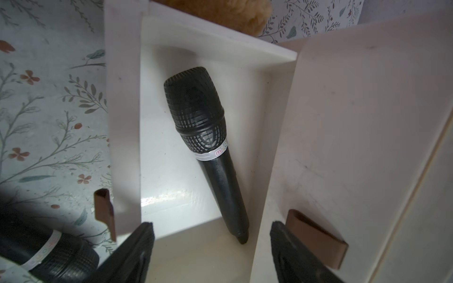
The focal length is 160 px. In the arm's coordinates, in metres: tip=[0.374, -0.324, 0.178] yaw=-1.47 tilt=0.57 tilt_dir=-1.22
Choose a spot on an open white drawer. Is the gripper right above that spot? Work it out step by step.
Open white drawer: pixel (196, 32)
Going straight down, the gripper lands at: (169, 164)
Gap right in the picture ~ 0.007 m
Gap up in the picture ~ 0.103 m
Picture right, in the arm's axes = (cos(yaw), sin(yaw)) = (cos(-1.47), sin(-1.47)) = (0.101, -0.995)
Picture up, in the arm's axes = (-sin(yaw), cos(yaw)) = (0.995, 0.101)
Move = gap right * picture right + gap up * picture up = 0.007 * (0.101, -0.995) + 0.103 * (0.995, 0.101) = (0.103, 0.003) m
Goal = tip + move = (0.374, -0.324) + (0.103, 0.003) = (0.477, -0.321) m
Distance to move = sqrt(0.103**2 + 0.003**2) = 0.103 m
Lined up (within 0.02 m)? 0.103 >= 0.02, so no
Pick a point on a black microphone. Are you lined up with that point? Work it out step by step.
Black microphone: pixel (208, 147)
Going straight down, the gripper lands at: (169, 164)
Gap right in the picture ~ 0.026 m
Gap up in the picture ~ 0.027 m
Picture right, in the arm's axes = (cos(yaw), sin(yaw)) = (cos(-1.47), sin(-1.47)) = (0.101, -0.995)
Picture up, in the arm's axes = (-sin(yaw), cos(yaw)) = (0.995, 0.101)
Move = gap right * picture right + gap up * picture up = 0.026 * (0.101, -0.995) + 0.027 * (0.995, 0.101) = (0.029, -0.023) m
Goal = tip + move = (0.374, -0.324) + (0.029, -0.023) = (0.403, -0.347) m
Distance to move = sqrt(0.029**2 + (-0.023)**2) = 0.037 m
Lined up (within 0.02 m)? 0.037 >= 0.02, so no
